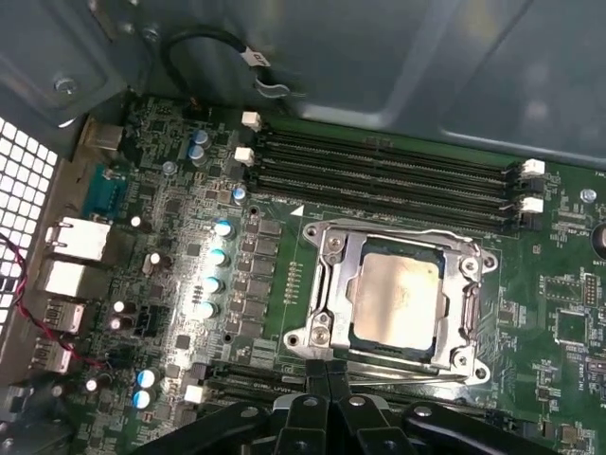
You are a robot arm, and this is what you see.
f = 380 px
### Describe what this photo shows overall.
The photo looks down into an open computer case with a green motherboard inside. A processor sits in a metal socket frame, with long black memory slots above and below it. A dark gripper reaches in from the bottom edge, and a perforated metal panel is visible at the left.

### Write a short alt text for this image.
A dark gripper reaches over a green motherboard inside an open computer case.

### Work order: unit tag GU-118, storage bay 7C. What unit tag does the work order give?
The unit tag is GU-118.

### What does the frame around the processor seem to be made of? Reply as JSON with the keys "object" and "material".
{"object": "frame around the processor", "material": "metal"}

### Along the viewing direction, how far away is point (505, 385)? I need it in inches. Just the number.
7.2

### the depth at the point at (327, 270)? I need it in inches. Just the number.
7.4

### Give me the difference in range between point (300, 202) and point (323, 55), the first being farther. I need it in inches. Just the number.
1.4

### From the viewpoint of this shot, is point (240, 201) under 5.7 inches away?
no

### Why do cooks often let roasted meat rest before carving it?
Resting helps the meat keep more of its juices when it is cut.

